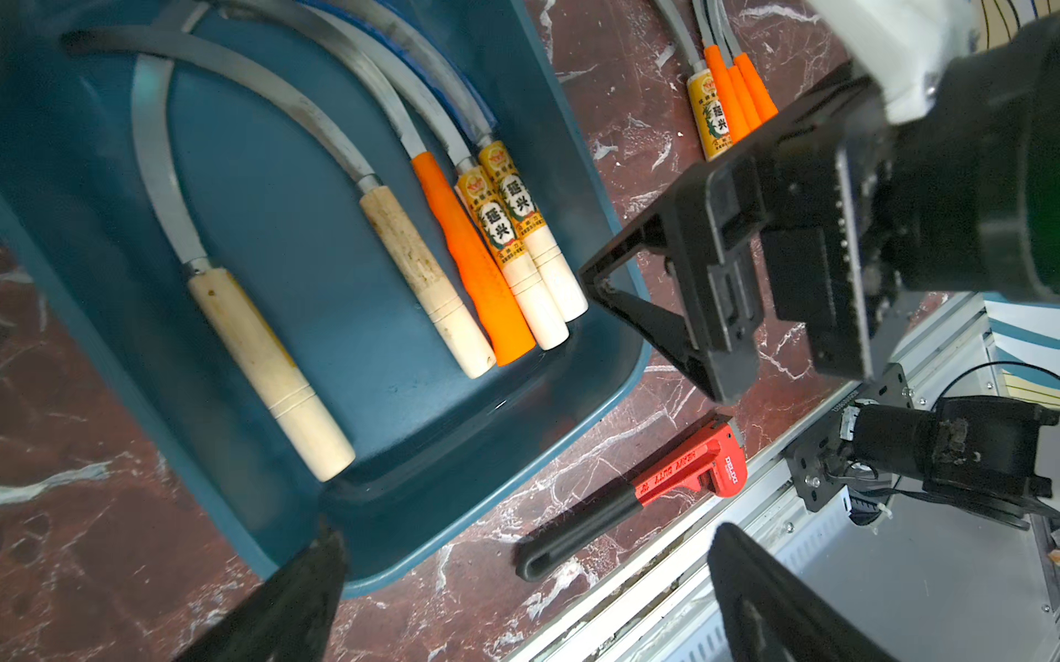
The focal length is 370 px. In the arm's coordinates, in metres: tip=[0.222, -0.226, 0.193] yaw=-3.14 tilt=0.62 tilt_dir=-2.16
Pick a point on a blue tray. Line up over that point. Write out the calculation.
Blue tray: at (450, 437)
Where the gripper would land: (435, 417)
Error right in the image ~ 0.010 m
Error up in the image ~ -0.012 m
Image right, in the arm's axes = (cos(yaw), sin(yaw)) = (cos(-3.14), sin(-3.14)) = (-1.000, -0.002)
Image up, in the arm's axes = (-sin(yaw), cos(yaw)) = (0.002, -1.000)
Move = error right * image right + error up * image up = 0.010 * (-1.000, -0.002) + (-0.012) * (0.002, -1.000) = (-0.010, 0.012) m
Target = tip + move = (0.222, -0.226) + (-0.010, 0.012) = (0.212, -0.214) m
Distance to move = sqrt((-0.010)**2 + 0.012**2) = 0.016 m
Lined up before moving (within 0.02 m)? 0.016 < 0.02, so yes
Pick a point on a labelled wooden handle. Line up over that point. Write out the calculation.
Labelled wooden handle: at (289, 396)
Where the gripper would land: (435, 417)
Error right in the image ~ -0.084 m
Error up in the image ~ 0.021 m
Image right, in the arm's axes = (cos(yaw), sin(yaw)) = (cos(-3.14), sin(-3.14)) = (-1.000, -0.002)
Image up, in the arm's axes = (-sin(yaw), cos(yaw)) = (0.002, -1.000)
Move = error right * image right + error up * image up = -0.084 * (-1.000, -0.002) + 0.021 * (0.002, -1.000) = (0.084, -0.021) m
Target = tip + move = (0.222, -0.226) + (0.084, -0.021) = (0.306, -0.247) m
Distance to move = sqrt(0.084**2 + (-0.021)**2) = 0.087 m
Lined up before moving (within 0.02 m)? 0.087 >= 0.02, so no
